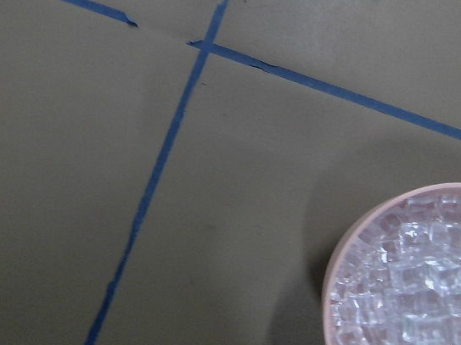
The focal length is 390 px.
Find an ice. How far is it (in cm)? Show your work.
Pixel: (424, 331)
Edge pixels: (403, 331), (451, 331)
Size in pixels = 451 - 403 = 48 px
True size ~ 4.1 cm
Depth = focal length * true size / size in pixels = 390 * 4.1 / 48 = 33.3 cm
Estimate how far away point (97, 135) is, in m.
0.394
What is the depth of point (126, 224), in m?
0.389
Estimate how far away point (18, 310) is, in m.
0.385
